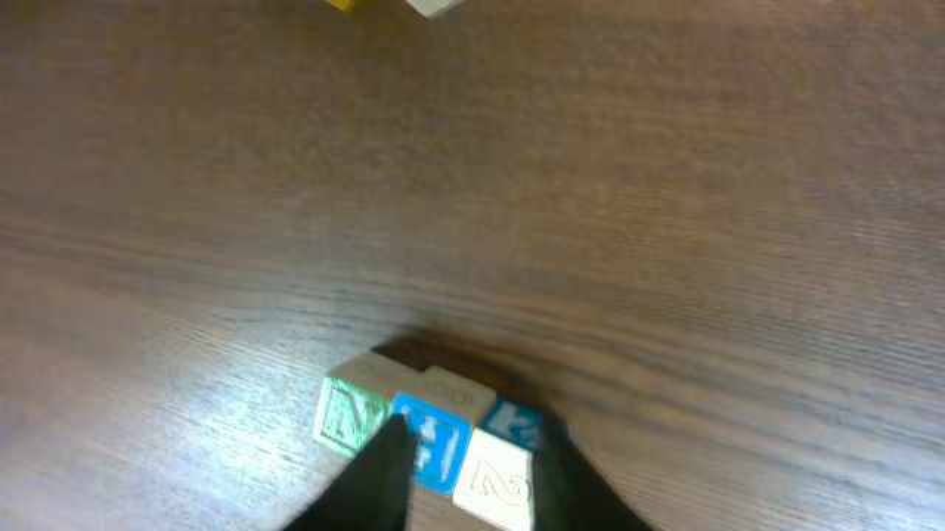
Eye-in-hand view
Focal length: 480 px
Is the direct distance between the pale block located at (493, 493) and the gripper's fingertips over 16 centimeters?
Nope.
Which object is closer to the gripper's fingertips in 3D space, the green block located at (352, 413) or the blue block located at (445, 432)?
The blue block.
